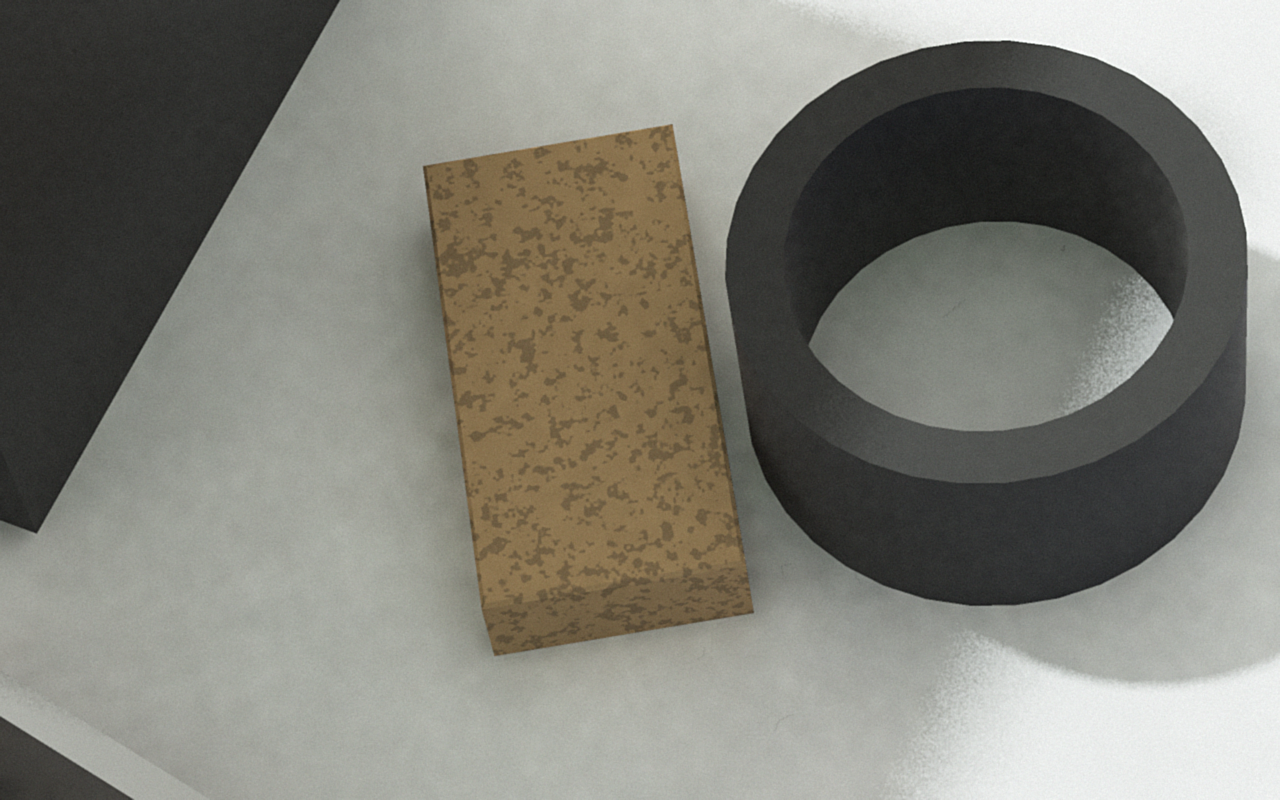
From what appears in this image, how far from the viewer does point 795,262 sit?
3.026 feet

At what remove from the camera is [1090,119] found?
918mm

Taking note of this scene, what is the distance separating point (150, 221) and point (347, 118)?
0.059m

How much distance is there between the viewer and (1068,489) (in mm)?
882

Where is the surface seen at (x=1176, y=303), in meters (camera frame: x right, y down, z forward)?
(0.105, -0.019, 0.937)

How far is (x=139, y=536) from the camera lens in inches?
37.18

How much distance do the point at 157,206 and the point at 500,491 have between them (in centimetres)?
9.5

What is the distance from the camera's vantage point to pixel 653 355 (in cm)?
92.9

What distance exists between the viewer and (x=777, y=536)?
0.930 m

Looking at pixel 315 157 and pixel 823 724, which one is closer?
pixel 823 724

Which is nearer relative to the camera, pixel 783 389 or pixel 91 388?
pixel 783 389

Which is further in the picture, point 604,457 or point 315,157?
point 315,157

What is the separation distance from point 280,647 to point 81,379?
2.64 inches

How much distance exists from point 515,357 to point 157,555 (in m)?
0.081

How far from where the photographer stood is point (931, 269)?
95.7 cm

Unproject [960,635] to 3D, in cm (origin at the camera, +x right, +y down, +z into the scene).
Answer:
(6.1, 4.5, 91.5)

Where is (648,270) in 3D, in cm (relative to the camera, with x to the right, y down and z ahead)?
(0.2, -2.5, 93.9)

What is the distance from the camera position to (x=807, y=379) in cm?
89.1

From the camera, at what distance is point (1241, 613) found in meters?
0.912

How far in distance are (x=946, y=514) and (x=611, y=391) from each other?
76 millimetres
